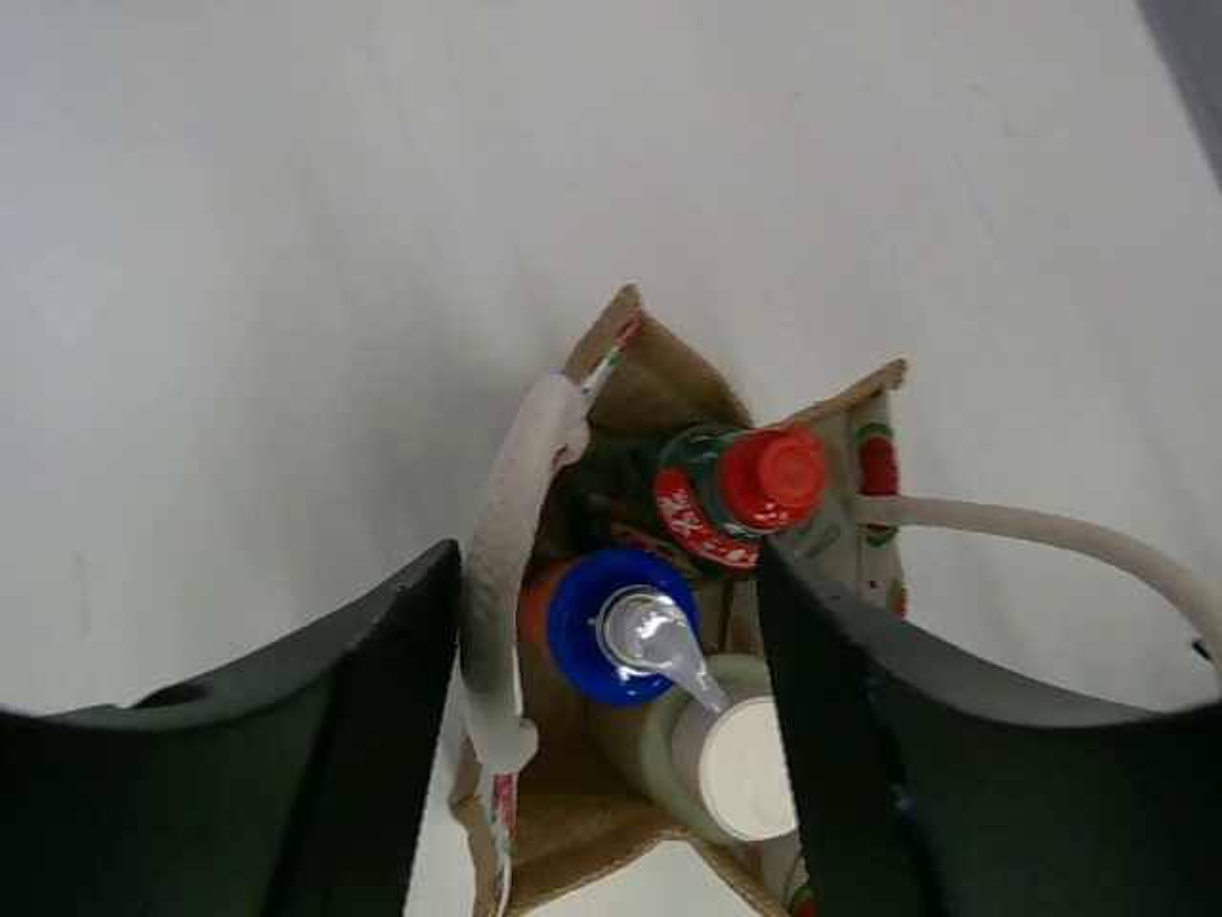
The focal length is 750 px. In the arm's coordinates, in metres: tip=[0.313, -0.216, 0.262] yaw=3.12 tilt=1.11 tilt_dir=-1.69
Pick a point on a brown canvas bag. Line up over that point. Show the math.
Brown canvas bag: at (640, 373)
Spot straight below the gripper: (541, 587)
Gap right in the picture ≈ 0.035 m
Gap up in the picture ≈ 0.080 m
Picture right, in the arm's axes = (cos(yaw), sin(yaw)) = (cos(3.12), sin(3.12)) = (-1.000, 0.022)
Picture up, in the arm's axes = (-sin(yaw), cos(yaw)) = (-0.022, -1.000)
Move = gap right × picture right + gap up × picture up = 0.035 × (-1.000, 0.022) + 0.080 × (-0.022, -1.000) = (-0.037, -0.079) m
Goal = tip + move = (0.313, -0.216) + (-0.037, -0.079) = (0.276, -0.295) m
Length of the move = √((-0.037)² + (-0.079)²) = 0.087 m
Lined up to begin with (within 0.02 m)? 0.087 ≥ 0.02, so no
